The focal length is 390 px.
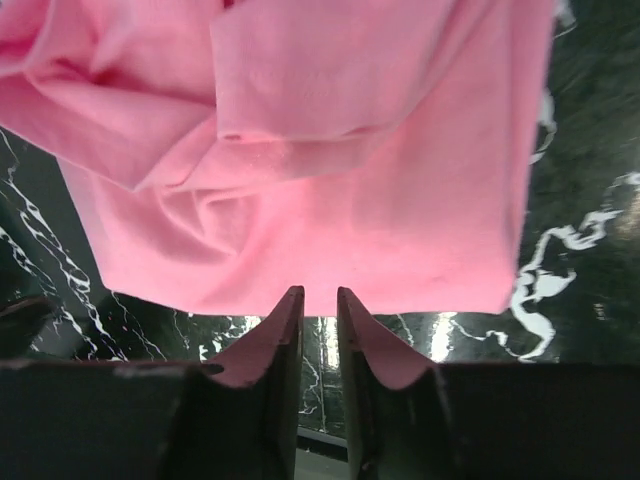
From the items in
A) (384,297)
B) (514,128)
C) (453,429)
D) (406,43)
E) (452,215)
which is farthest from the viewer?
(384,297)

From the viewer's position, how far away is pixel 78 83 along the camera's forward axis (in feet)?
0.565

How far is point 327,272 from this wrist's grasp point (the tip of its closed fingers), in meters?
0.044

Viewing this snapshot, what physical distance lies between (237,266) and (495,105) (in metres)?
0.140

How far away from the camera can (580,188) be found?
15.7 cm

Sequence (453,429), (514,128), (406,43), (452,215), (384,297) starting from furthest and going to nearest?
(384,297)
(452,215)
(514,128)
(406,43)
(453,429)

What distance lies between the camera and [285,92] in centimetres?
12.4

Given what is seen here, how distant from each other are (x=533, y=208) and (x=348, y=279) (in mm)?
88

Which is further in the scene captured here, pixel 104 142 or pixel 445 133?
pixel 104 142

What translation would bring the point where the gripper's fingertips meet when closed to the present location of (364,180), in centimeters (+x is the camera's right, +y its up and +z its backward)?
(1.9, 4.7, -1.8)

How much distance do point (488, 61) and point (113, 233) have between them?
0.198 meters

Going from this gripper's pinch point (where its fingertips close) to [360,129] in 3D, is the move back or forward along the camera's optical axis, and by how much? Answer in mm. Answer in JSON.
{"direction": "back", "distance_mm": 28}

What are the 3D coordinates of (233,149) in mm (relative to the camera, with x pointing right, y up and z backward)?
(-32, 34, -139)

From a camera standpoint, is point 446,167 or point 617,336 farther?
point 617,336

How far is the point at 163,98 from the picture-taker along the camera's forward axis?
0.547 ft

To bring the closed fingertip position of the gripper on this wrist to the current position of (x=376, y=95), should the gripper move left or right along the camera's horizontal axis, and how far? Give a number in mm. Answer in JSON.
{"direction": "right", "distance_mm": 18}

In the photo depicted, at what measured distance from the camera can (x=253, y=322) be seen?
0.275 metres

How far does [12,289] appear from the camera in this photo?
1.172 feet

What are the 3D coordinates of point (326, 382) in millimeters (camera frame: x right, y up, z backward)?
(2, -103, -292)

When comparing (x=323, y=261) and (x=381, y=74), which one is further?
(x=323, y=261)

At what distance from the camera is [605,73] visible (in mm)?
133

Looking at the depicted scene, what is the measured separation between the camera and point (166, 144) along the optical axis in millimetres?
168

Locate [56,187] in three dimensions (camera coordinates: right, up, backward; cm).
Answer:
(-17.5, 3.7, -25.3)

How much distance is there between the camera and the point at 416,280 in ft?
0.588

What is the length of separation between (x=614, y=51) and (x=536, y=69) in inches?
1.02

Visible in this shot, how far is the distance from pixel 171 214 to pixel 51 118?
0.066 m

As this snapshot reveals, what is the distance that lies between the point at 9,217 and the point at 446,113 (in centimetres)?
31.7
